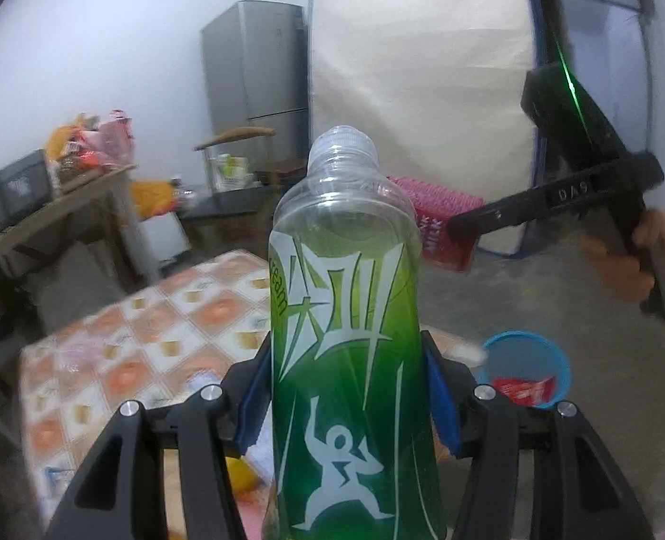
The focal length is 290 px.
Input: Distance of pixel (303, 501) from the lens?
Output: 6.6 centimetres
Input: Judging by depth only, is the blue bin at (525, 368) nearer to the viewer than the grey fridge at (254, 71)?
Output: Yes
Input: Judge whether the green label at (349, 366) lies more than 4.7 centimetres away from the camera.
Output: Yes
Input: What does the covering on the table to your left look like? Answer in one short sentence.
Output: It has a checked pattern of orange and white squares.
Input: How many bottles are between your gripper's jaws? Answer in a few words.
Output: One bottle
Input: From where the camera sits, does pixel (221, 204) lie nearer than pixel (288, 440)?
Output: No
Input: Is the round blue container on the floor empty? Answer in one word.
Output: No
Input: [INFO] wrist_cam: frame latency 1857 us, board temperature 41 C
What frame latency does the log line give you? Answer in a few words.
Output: 1857 us
